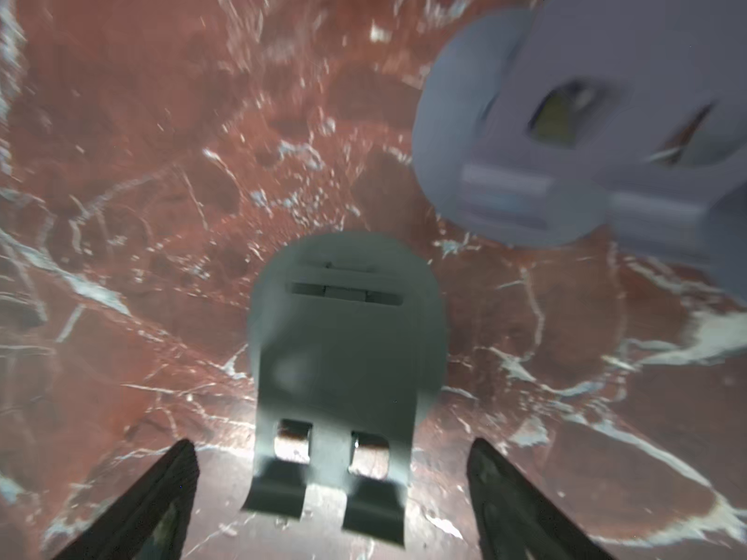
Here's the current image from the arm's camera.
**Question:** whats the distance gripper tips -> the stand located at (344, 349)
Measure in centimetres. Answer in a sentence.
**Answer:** The gap between the jaw tips and the stand located at (344, 349) is about 3.2cm.

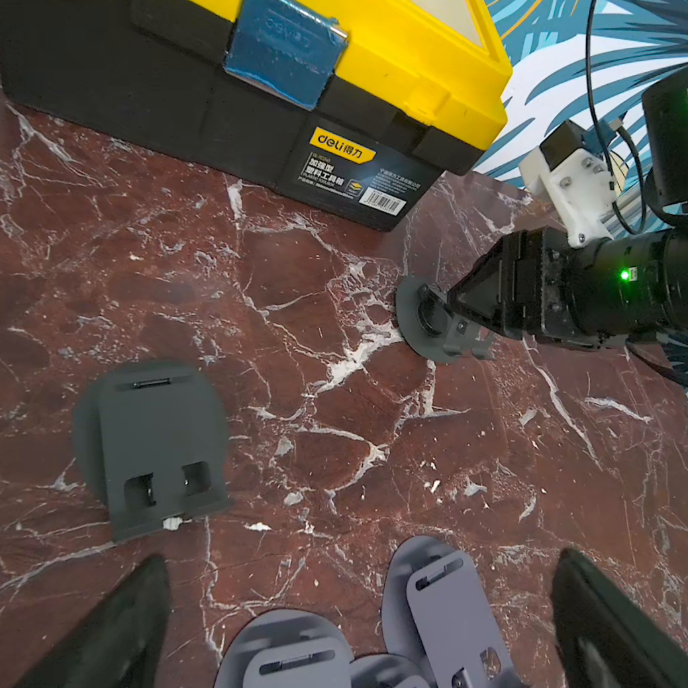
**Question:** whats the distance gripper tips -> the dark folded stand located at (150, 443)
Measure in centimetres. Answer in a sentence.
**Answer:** The gap between the jaw tips and the dark folded stand located at (150, 443) is about 18.9cm.

